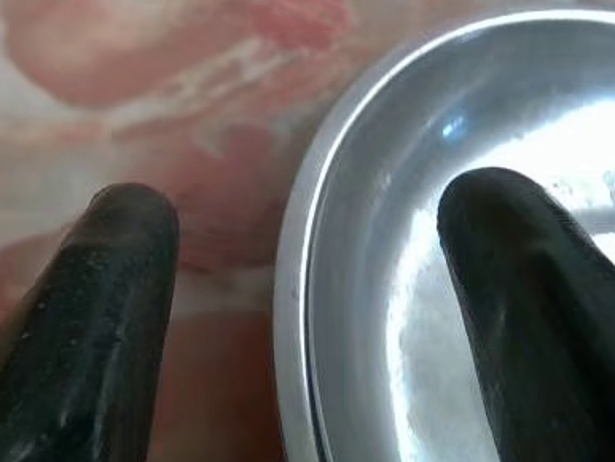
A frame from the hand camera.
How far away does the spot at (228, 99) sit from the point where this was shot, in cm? 16.9
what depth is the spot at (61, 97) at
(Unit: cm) 15.8
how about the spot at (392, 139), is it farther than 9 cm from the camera yes
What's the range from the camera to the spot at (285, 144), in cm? 16.4
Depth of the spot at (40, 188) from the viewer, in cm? 14.2
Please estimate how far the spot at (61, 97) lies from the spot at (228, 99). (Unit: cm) 4.3
